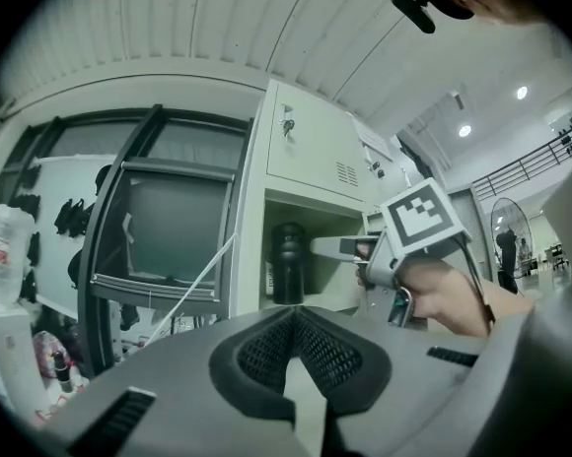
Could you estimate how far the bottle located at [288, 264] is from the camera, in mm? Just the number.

336

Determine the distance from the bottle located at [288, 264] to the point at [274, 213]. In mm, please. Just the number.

134

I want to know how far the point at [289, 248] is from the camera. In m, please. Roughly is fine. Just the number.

0.35

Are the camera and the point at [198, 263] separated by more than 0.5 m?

yes

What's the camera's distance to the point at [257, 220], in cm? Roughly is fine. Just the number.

24

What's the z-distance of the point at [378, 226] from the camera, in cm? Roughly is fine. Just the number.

33

